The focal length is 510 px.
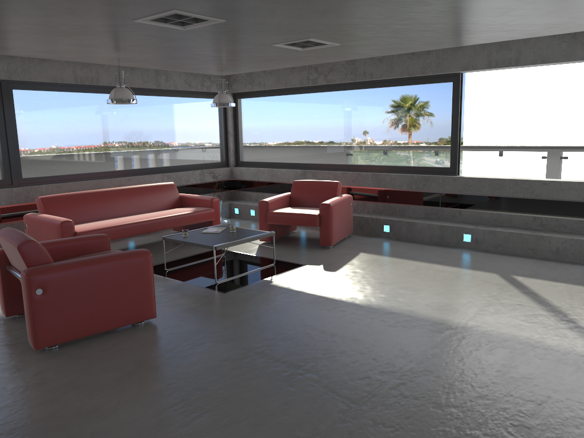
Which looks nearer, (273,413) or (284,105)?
(273,413)

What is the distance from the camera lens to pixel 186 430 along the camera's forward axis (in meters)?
2.90

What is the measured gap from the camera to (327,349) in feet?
12.9

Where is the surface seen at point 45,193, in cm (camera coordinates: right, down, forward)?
(-367, -39, 752)

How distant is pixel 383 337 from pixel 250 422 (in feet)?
5.06

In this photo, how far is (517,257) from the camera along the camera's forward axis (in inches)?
259

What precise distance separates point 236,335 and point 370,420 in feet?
5.20

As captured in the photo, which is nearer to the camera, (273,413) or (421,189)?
(273,413)

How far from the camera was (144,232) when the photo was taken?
6.94 metres

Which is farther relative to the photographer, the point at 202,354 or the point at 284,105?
the point at 284,105

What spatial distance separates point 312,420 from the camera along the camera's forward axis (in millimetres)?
2978

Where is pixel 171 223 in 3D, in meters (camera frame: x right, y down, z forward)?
(-1.73, 0.07, 7.26)

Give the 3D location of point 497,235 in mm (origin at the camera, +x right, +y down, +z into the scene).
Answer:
(2771, 227, 6818)

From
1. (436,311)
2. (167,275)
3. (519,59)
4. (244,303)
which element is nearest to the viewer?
(436,311)

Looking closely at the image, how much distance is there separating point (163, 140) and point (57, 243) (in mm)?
4677

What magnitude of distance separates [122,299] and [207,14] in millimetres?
2492

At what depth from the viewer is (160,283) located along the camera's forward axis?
5771mm

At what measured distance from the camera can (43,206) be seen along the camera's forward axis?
672cm

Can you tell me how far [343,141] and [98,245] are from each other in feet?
16.2

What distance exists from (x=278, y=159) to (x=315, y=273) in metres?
4.24

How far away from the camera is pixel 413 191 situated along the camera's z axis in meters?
7.92

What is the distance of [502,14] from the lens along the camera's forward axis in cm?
441

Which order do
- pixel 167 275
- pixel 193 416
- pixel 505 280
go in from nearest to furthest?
pixel 193 416 < pixel 505 280 < pixel 167 275
